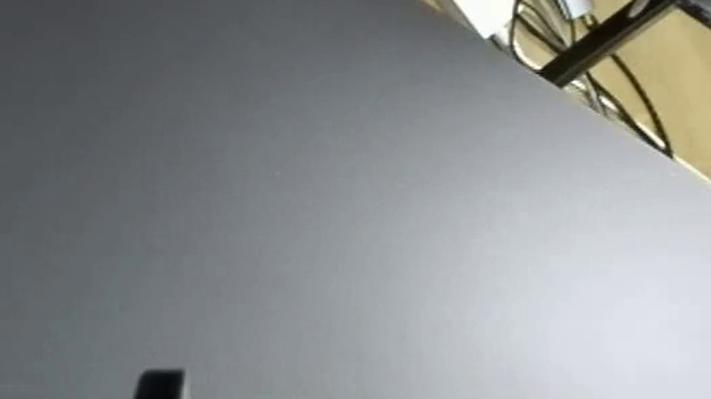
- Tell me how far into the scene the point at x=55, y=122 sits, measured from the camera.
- 27.0 centimeters
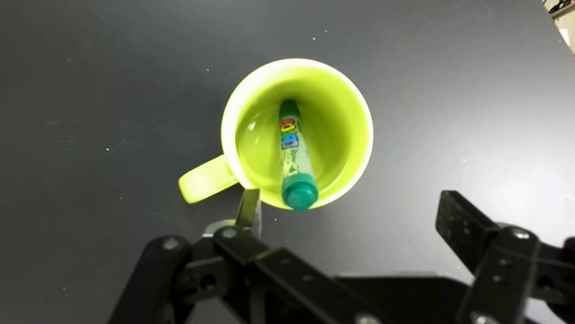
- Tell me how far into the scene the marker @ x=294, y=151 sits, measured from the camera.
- 19.3 centimeters
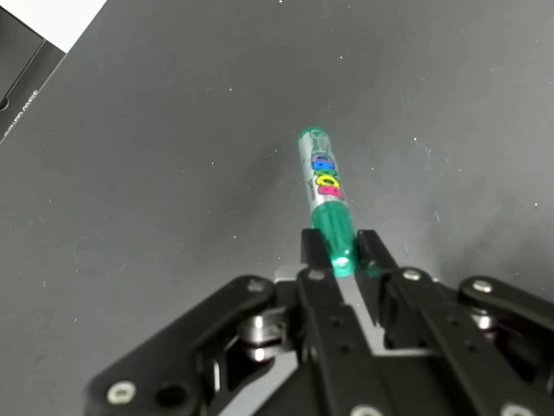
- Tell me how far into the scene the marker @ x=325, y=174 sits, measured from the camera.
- 20.1 centimeters
